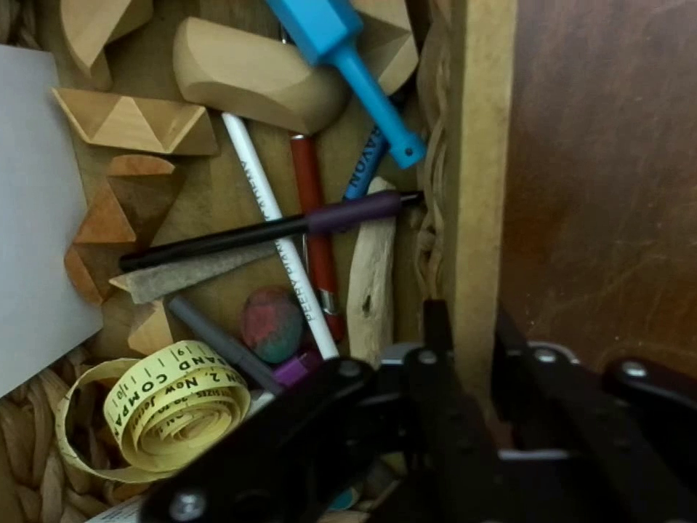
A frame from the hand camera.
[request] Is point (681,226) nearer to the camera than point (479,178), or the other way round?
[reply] point (479,178)
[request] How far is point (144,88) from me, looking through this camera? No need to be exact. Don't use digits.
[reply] twenty-two centimetres
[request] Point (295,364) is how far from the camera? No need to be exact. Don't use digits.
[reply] twenty-three centimetres
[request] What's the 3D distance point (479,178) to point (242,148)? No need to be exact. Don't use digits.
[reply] twelve centimetres
